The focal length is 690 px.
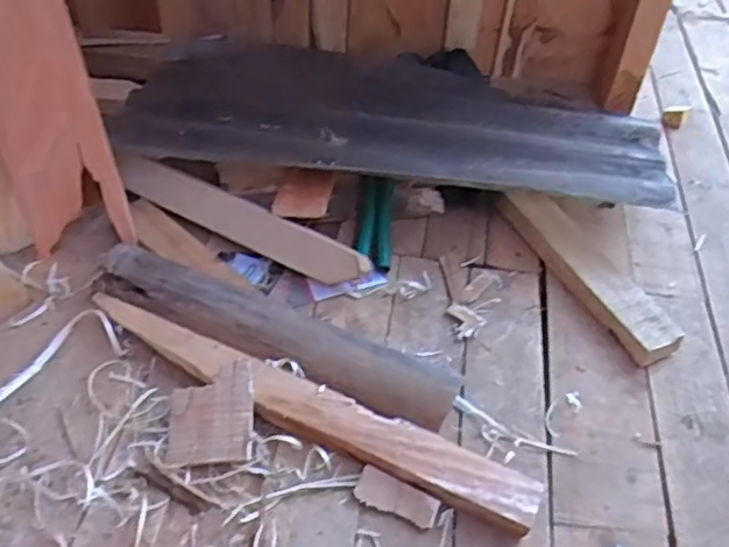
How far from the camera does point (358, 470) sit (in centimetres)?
66.9

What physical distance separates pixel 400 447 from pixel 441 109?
1.751ft

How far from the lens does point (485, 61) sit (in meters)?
1.10

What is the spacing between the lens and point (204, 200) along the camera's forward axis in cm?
88.5

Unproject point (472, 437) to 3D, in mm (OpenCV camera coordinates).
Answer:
(111, 168, 710)

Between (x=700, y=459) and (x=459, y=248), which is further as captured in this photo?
(x=459, y=248)

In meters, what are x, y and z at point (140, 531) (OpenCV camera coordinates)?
(-0.201, 0.231, 0.621)

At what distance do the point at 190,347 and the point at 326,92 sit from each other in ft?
1.60

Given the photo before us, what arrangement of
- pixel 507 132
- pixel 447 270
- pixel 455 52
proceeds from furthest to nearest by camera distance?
pixel 455 52 > pixel 507 132 > pixel 447 270

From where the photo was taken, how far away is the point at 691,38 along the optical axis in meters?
1.37

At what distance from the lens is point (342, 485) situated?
65.9 centimetres

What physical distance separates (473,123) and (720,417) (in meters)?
0.49

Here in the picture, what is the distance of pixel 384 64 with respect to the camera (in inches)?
42.55

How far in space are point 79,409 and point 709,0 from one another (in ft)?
5.03

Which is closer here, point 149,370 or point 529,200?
point 149,370

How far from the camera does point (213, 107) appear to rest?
101.7 centimetres

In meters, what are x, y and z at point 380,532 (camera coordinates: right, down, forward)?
(0.014, 0.239, 0.637)

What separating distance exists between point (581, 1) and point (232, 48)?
560mm

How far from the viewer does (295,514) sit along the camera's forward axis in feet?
2.12

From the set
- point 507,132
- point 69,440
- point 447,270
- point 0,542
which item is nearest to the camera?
point 0,542

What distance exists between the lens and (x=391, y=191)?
3.043ft

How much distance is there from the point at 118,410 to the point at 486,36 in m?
0.77

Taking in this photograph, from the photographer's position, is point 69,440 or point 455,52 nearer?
point 69,440
